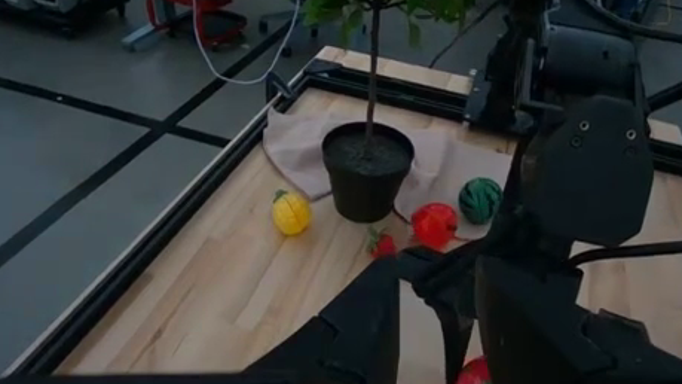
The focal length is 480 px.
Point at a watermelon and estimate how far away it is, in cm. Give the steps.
Position in the image: (479, 197)
Edges: (468, 220), (489, 179)
Size in the image = sqrt((489 - 468)^2 + (220 - 179)^2) = 46 px
Actual size ≈ 6.3 cm
Distance from the camera = focal length * actual size / size in the image = 480 * 6.3 / 46 = 65.7 cm
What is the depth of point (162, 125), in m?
2.166
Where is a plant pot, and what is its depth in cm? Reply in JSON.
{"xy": [367, 174], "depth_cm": 58.8}
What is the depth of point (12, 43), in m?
2.568
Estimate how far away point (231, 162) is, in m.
0.712
